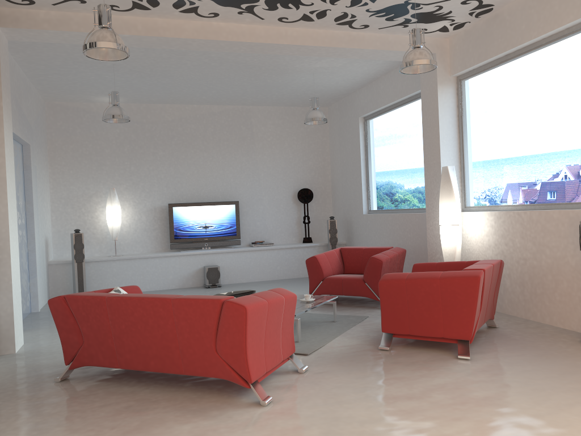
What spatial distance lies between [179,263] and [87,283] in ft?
5.24

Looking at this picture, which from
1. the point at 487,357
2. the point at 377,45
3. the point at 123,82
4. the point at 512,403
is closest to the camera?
the point at 512,403

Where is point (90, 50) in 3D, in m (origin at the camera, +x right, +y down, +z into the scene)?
(-1.71, -1.43, 4.29)

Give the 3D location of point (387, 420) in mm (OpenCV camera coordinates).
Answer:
(596, 1242, 3081)

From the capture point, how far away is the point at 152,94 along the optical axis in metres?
8.94

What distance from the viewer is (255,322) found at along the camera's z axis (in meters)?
3.48

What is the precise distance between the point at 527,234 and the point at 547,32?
2.10 metres

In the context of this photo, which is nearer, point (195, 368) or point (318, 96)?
point (195, 368)

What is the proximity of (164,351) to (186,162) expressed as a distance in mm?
6622

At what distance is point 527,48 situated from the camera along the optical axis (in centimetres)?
551

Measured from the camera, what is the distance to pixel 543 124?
5.38 metres

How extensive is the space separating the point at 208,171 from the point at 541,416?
7.93m

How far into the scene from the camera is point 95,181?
30.7 ft

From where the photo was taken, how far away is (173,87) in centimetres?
850

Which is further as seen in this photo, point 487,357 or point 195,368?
point 487,357

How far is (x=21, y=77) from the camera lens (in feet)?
23.3

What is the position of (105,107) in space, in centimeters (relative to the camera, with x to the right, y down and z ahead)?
(-347, -206, 941)

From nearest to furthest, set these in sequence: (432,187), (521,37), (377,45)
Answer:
(521,37) < (377,45) < (432,187)

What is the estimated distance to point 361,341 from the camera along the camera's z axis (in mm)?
4953

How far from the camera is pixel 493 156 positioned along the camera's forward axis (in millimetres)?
6146

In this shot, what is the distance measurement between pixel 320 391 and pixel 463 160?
4195 millimetres

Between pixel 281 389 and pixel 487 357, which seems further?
pixel 487 357

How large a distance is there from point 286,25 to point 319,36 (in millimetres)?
441
